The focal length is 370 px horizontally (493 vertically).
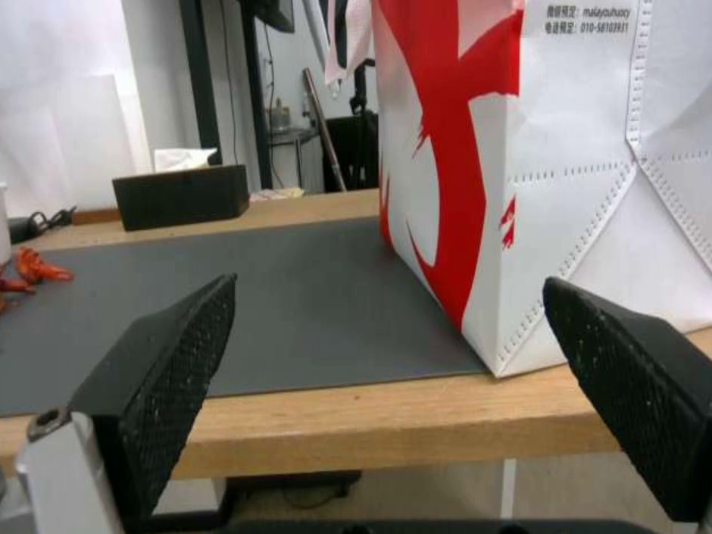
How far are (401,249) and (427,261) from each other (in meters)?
0.093

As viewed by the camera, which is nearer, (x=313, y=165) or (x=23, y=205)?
(x=23, y=205)

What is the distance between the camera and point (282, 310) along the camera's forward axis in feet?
1.130

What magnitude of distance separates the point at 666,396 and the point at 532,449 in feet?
0.455

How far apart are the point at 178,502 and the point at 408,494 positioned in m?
0.694

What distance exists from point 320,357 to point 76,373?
0.193 m

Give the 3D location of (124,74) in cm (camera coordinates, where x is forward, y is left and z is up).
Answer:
(77.8, 49.1, 30.7)

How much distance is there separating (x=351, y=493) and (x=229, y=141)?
0.906 meters

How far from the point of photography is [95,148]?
0.804 metres

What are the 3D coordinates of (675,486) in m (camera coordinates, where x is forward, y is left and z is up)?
(0.072, -0.064, -0.033)

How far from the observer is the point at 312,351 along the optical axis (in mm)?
278

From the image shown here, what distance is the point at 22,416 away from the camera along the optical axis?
0.250m

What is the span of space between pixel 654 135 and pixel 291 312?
281 mm

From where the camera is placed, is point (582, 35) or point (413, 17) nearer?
point (582, 35)

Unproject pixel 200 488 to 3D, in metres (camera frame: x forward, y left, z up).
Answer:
(1.087, 0.460, -0.492)

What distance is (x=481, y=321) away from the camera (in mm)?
229

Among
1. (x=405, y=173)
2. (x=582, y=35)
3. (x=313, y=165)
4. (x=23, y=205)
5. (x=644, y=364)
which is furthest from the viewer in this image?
(x=313, y=165)

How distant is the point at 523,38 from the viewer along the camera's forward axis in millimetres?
182

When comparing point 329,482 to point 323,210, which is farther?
point 329,482

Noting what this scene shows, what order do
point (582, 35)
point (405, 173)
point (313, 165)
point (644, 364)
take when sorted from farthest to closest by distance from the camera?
1. point (313, 165)
2. point (405, 173)
3. point (582, 35)
4. point (644, 364)

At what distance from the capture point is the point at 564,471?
1.155 m

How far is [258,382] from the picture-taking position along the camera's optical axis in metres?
0.251

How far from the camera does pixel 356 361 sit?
25.9 centimetres
